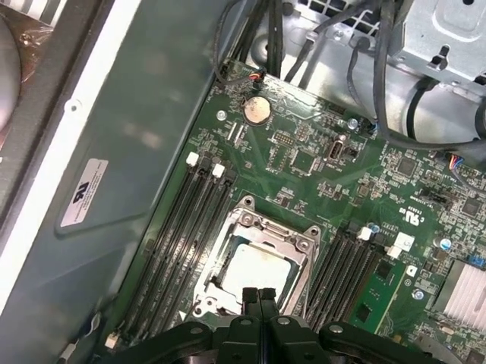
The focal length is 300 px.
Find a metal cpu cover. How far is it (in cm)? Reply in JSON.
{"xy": [259, 253], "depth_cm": 22.4}
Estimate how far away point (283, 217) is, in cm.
23.2
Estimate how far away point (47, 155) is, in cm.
8.5
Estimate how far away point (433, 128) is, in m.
0.241
